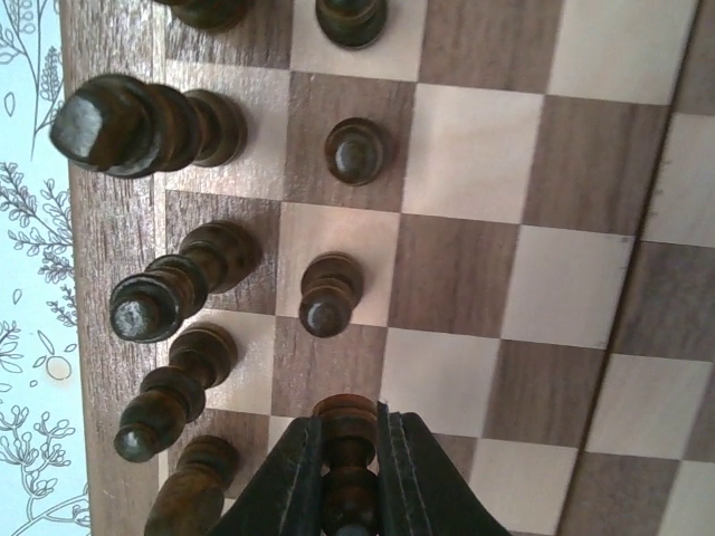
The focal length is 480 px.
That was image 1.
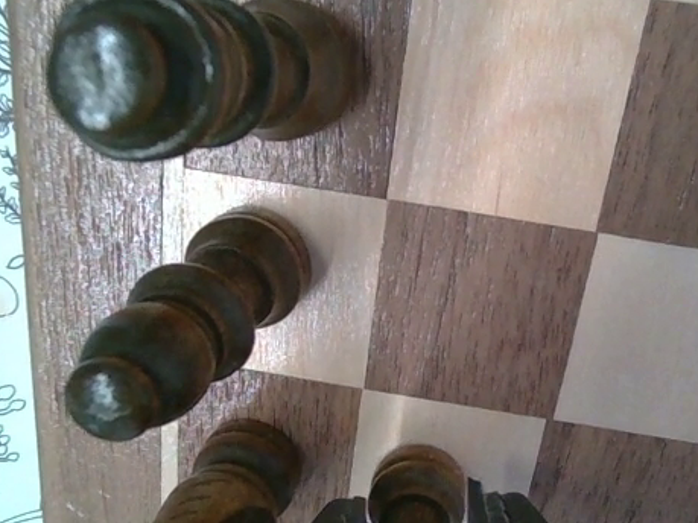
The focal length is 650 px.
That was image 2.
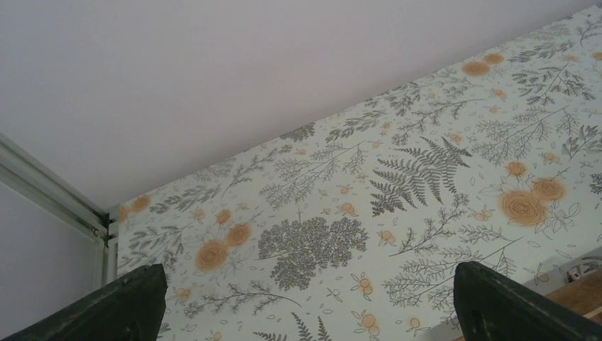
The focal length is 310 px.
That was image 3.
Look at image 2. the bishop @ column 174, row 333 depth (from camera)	6.7 centimetres.
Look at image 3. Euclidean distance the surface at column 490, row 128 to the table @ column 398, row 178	15.3 centimetres.
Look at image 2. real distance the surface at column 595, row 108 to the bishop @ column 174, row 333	6.0 centimetres.
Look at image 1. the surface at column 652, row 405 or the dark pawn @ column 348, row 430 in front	The dark pawn @ column 348, row 430.
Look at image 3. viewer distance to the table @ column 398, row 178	39.5 centimetres.
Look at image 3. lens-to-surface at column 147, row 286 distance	8.6 centimetres.
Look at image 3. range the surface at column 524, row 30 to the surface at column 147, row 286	69.6 centimetres.
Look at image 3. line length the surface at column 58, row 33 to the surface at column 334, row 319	40.7 centimetres.
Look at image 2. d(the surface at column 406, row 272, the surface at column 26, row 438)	10.2 centimetres.
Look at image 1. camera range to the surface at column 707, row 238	12.0 centimetres.
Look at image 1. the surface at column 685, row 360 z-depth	12.8 centimetres.
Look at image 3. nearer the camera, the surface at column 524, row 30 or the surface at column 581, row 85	The surface at column 581, row 85.
